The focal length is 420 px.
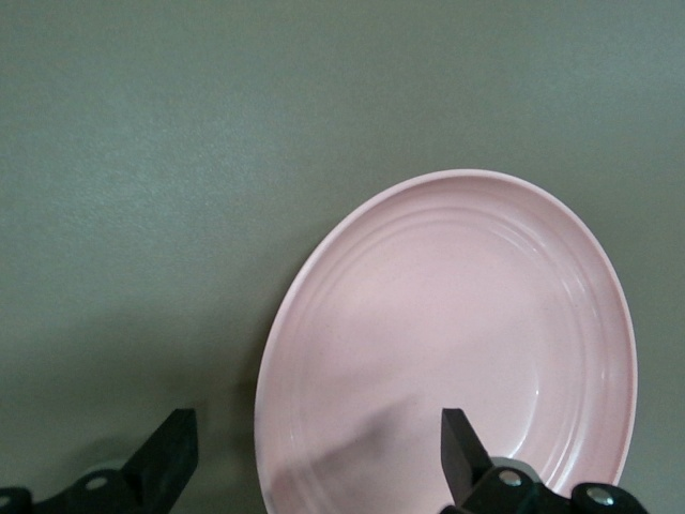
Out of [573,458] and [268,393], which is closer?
[268,393]

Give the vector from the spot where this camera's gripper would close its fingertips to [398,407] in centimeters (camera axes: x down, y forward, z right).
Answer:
(0.5, 2.7, 3.5)

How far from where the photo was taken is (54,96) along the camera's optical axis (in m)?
0.147

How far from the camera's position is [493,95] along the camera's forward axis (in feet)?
0.719

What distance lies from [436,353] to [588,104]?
6.95 inches

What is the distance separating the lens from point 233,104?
0.170 m

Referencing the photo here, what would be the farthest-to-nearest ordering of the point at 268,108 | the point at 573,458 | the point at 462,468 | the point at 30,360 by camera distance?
1. the point at 573,458
2. the point at 268,108
3. the point at 30,360
4. the point at 462,468

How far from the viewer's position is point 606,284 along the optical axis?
0.701 ft

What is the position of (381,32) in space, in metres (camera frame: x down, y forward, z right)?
(-0.109, 0.196, 0.017)

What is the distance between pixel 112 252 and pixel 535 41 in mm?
240

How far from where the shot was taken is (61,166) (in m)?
0.147

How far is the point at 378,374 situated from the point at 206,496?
85 millimetres

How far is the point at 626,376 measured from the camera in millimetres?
218

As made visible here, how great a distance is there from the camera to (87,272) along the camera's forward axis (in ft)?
0.489

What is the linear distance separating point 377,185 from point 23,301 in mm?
145

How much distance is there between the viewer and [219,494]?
16.4 centimetres

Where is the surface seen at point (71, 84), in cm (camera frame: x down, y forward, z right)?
(-6.4, 14.9, -10.0)

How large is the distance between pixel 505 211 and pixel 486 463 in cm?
12.6

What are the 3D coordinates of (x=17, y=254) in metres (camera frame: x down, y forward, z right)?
(-0.003, 0.142, -0.113)

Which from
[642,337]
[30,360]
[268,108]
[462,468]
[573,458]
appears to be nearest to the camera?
[462,468]

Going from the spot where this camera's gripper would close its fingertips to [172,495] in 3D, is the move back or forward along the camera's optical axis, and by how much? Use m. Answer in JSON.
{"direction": "back", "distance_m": 0.034}

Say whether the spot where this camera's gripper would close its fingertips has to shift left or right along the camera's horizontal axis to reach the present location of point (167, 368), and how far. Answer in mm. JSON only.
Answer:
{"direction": "left", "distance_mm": 58}

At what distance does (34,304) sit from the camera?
14.3 cm

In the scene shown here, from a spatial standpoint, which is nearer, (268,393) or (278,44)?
(268,393)

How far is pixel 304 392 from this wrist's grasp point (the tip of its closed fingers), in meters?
0.014

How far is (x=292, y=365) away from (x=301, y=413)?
0.021m

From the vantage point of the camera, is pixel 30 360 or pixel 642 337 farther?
pixel 642 337
